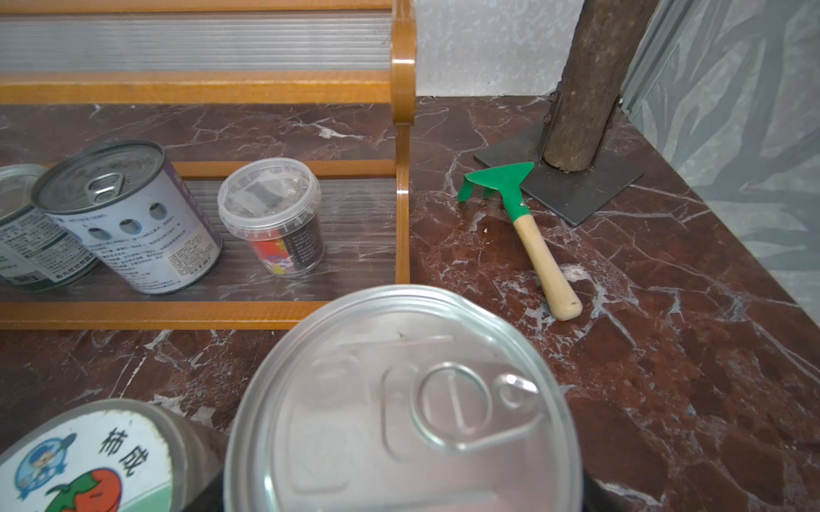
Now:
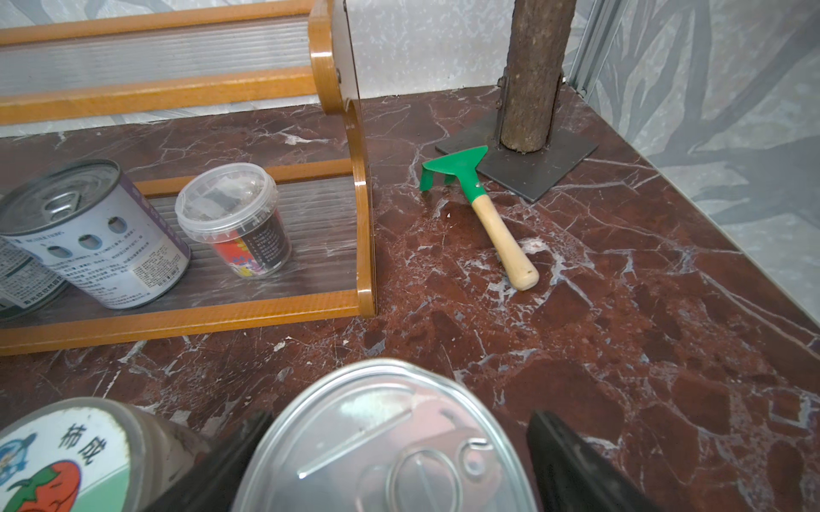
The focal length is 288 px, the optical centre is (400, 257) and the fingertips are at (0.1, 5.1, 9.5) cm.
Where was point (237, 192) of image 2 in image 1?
[280, 188]
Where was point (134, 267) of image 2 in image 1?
[169, 254]
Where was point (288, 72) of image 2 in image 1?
[362, 77]
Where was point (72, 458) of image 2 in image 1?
[113, 467]
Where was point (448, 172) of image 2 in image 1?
[491, 186]
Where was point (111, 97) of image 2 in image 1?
[175, 86]
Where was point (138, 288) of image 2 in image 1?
[170, 275]
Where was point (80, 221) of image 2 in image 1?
[124, 205]
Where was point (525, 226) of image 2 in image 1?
[566, 251]
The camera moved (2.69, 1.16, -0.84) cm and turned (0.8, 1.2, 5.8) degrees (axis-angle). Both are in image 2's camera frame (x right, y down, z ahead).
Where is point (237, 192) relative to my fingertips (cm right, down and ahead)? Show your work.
Same point in image 1: (280, 188)
Lens distortion: small
With the camera's turn undone = (280, 188) rotated by (-0.8, -1.2, -5.8) degrees = (267, 204)
Shift in x = 267 - 237 = 30 px
Pixels from centre = 267 - 400 = -133 px
Depth = (focal length * move right - pixels from centre * move ahead) / shift = (288 * 2.69 - (-133) * (-0.84)) / 30 = (774.72 - 111.72) / 30 = 663 / 30 = 22.1 cm
Right of the camera ~ -12.5 cm
Down from the camera ~ -4.7 cm
From the fingertips = (right, down, depth) - fingertips = (-12.5, -4.7, 22.1) - (0.1, 5.1, 9.5) = (-12.6, -9.8, 12.6) cm
Between the fingers? no
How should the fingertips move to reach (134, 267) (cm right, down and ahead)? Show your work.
Same point in image 1: (169, 254)
Lens distortion: small
With the camera's turn undone = (169, 254) rotated by (-0.8, -1.2, -5.8) degrees = (160, 282)
Shift in x = 160 - 134 = 26 px
Pixels from centre = 160 - 400 = -240 px
Depth = (focal length * move right - pixels from centre * move ahead) / shift = (288 * 2.69 - (-240) * (-0.84)) / 26 = (774.72 - 201.6) / 26 = 573.12 / 26 = 22.0 cm
Right of the camera = (x - centre x) * depth / focal length = (134 - 400) * 22.0 / 288 = -20.3 cm
Down from the camera = (y - centre y) * depth / focal length = (267 - 257) * 22.0 / 288 = 0.8 cm
From the fingertips = (right, down, depth) - fingertips = (-20.3, 0.8, 22.0) - (0.1, 5.1, 9.5) = (-20.4, -4.3, 12.5) cm
Between the fingers? no
